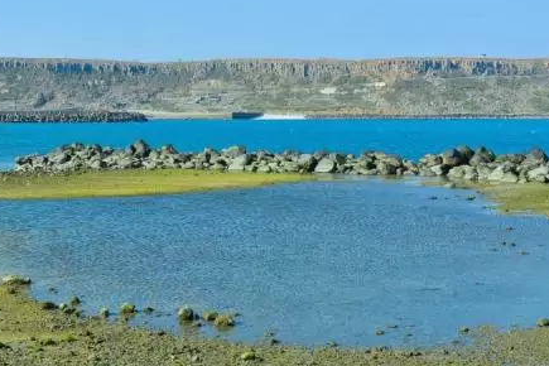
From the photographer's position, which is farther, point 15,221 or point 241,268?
point 15,221

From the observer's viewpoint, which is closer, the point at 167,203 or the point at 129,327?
the point at 129,327

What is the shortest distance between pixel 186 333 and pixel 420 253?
35.8 ft

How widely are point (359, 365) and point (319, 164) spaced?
153ft

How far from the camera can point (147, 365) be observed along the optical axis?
44.1 feet

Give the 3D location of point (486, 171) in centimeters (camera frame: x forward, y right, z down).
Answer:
(5624, 1141, -68)

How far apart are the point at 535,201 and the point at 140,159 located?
30.4 m

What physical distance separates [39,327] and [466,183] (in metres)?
38.7

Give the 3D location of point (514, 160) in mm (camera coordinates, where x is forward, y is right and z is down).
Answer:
(58967, 13510, -1285)

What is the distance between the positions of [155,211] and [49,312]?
734 inches

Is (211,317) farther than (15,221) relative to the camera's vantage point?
No

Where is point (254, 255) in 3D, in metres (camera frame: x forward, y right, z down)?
(24.51, -0.51, 1.75)

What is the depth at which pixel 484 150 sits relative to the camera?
64796 mm

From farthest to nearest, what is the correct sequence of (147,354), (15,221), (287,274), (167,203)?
1. (167,203)
2. (15,221)
3. (287,274)
4. (147,354)

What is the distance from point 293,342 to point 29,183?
34878mm

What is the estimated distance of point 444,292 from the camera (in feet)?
65.4

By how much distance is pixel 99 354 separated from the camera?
45.8 feet

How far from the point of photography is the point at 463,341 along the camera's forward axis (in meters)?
15.7

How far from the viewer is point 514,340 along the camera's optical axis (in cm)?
1584

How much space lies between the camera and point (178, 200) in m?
40.5

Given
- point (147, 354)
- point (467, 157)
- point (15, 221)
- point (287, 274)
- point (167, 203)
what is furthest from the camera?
point (467, 157)

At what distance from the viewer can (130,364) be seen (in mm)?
13450

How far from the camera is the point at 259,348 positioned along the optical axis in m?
14.7
